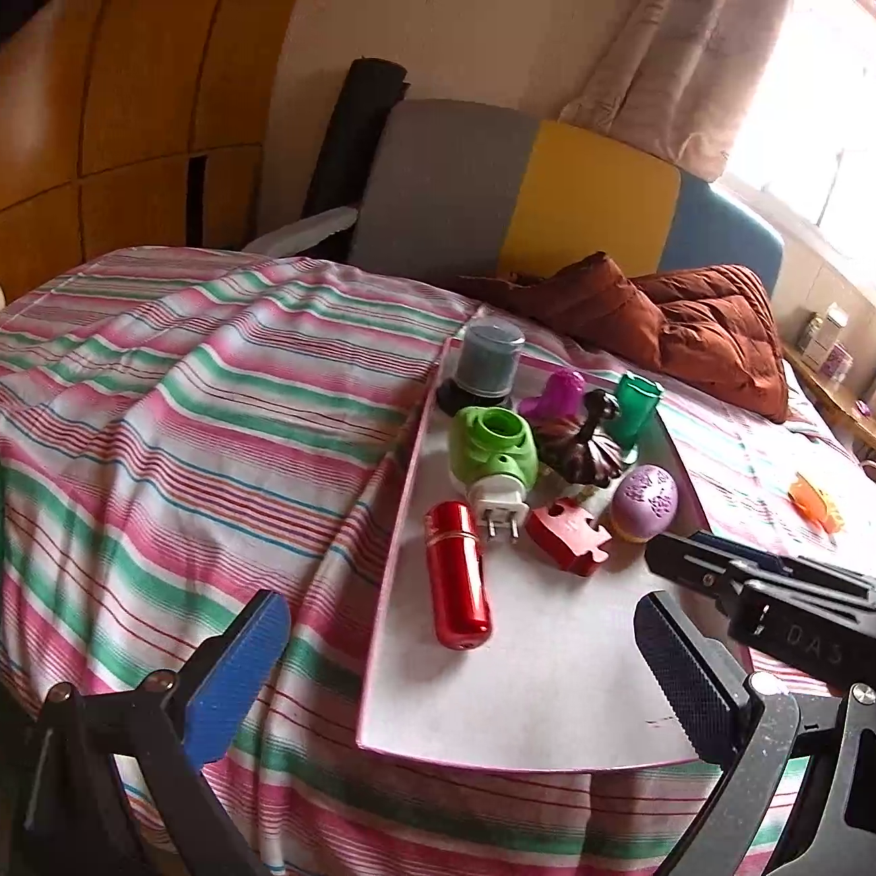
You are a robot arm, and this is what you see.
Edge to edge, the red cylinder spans 24 millimeters.
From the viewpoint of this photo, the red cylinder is 185 millimeters away.
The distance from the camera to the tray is 169 millimeters.
